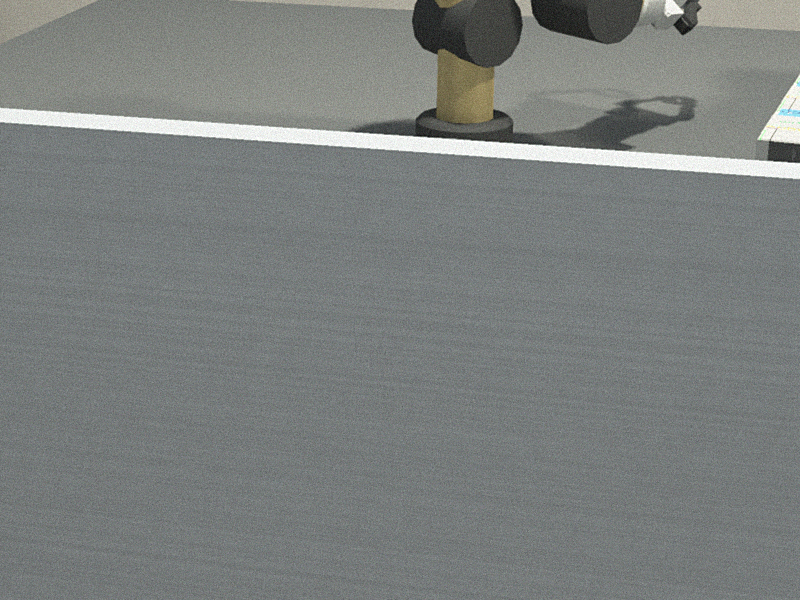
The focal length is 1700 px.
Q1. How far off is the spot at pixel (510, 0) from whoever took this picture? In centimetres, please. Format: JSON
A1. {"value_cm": 159.9}

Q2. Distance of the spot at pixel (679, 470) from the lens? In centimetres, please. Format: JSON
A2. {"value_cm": 62.6}

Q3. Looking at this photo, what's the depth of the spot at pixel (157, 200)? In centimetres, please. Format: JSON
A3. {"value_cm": 63.7}

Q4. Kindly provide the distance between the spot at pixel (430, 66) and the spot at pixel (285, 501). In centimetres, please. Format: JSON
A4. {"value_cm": 141.1}

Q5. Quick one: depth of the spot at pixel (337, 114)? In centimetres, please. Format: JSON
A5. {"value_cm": 180.2}

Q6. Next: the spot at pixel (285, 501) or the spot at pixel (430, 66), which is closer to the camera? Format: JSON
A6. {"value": "spot at pixel (285, 501)"}

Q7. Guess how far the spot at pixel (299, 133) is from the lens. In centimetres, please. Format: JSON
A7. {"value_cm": 63.0}

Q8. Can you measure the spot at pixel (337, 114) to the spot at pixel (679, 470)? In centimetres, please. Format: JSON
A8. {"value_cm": 121.6}

